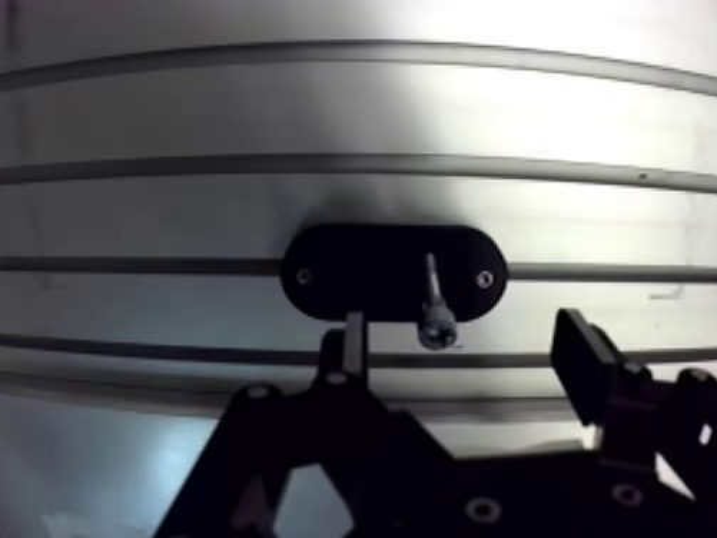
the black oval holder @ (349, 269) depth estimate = 244mm.
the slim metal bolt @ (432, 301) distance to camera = 220mm.
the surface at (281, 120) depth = 233mm.
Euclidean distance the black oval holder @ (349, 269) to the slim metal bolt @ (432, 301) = 43mm.
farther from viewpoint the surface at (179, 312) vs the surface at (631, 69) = The surface at (179, 312).
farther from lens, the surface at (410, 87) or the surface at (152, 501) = The surface at (152, 501).
